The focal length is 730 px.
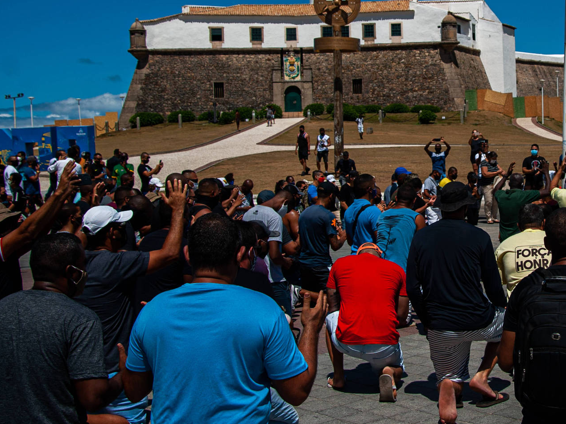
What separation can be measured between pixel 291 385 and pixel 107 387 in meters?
0.91

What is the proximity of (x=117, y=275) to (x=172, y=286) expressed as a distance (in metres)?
0.99

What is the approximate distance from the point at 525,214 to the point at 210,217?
3375 millimetres

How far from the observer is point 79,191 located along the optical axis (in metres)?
12.7

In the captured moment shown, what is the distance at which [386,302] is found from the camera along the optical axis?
5922 millimetres

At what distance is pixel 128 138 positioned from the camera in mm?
47391

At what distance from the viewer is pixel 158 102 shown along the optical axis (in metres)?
59.9

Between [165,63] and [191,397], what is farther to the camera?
[165,63]

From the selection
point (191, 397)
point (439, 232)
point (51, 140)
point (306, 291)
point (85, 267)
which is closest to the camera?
point (191, 397)

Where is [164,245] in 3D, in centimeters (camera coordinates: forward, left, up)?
(468, 73, -21)

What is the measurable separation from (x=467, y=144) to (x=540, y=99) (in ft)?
80.6

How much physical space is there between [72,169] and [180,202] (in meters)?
0.69

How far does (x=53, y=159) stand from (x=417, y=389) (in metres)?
24.0

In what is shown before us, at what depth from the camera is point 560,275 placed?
3469mm

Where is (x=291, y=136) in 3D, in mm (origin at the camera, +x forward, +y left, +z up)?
(40719, -483, 4173)

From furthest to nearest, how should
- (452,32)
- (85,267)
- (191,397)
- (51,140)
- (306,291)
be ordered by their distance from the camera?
1. (452,32)
2. (51,140)
3. (306,291)
4. (85,267)
5. (191,397)

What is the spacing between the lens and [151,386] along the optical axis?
3079 millimetres

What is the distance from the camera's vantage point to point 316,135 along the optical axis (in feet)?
140

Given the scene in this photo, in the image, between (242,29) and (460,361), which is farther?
(242,29)

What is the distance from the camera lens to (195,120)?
189ft

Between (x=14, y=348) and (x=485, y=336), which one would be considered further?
(x=485, y=336)

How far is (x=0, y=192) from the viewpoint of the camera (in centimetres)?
1547

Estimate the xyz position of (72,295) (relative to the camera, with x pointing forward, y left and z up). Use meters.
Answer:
(3.59, 0.99, -0.39)
